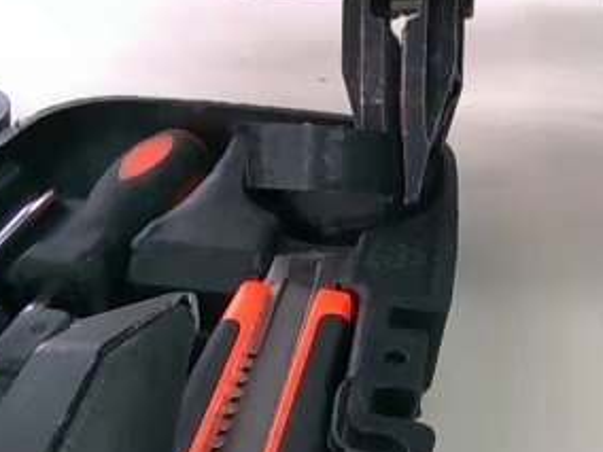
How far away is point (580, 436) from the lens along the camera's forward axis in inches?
7.36

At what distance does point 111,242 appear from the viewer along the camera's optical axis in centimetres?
21.6

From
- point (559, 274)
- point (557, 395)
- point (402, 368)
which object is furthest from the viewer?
point (559, 274)

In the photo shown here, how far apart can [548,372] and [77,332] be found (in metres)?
0.15

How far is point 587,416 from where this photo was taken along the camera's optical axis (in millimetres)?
193

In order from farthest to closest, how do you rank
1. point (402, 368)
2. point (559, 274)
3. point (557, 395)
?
1. point (559, 274)
2. point (557, 395)
3. point (402, 368)

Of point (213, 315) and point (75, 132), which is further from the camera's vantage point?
point (75, 132)

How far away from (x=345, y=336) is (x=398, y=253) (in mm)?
31

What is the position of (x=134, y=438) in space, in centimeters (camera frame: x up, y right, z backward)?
(-2.1, -1.6, -8.3)

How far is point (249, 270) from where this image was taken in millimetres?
211

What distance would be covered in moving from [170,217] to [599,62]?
27.6 centimetres

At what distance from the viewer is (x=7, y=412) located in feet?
0.24

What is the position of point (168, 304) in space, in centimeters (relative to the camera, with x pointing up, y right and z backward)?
(-0.9, -1.5, -9.8)

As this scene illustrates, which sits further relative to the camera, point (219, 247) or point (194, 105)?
point (194, 105)

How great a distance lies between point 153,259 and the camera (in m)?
0.21

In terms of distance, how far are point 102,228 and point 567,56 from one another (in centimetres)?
29.0

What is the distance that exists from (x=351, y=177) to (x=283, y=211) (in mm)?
23

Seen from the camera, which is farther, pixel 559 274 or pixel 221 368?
pixel 559 274

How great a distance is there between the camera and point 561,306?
0.23 metres

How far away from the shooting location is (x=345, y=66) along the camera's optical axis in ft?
0.80

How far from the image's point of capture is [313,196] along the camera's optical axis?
236 mm

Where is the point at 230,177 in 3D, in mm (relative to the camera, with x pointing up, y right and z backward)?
(13, -19, -239)

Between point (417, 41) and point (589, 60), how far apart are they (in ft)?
0.73
